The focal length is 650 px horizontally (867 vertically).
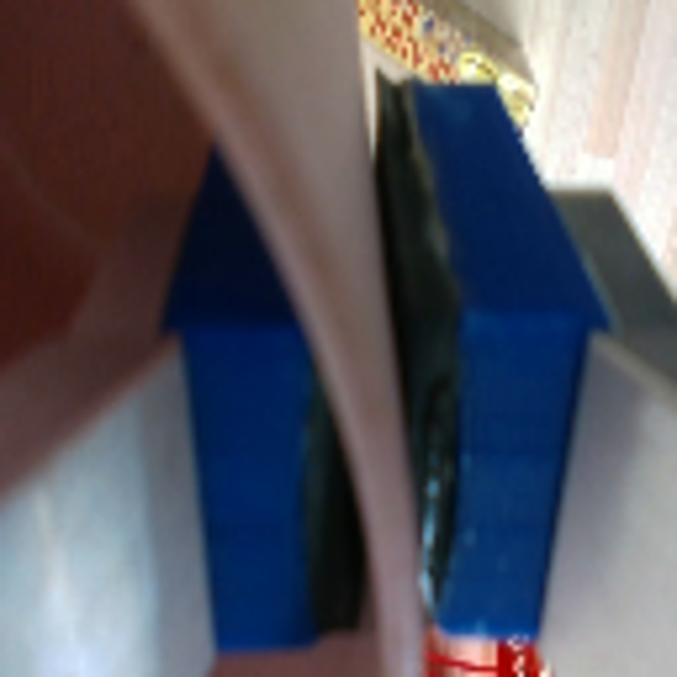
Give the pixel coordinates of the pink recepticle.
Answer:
(108, 214)

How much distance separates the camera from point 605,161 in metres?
0.444
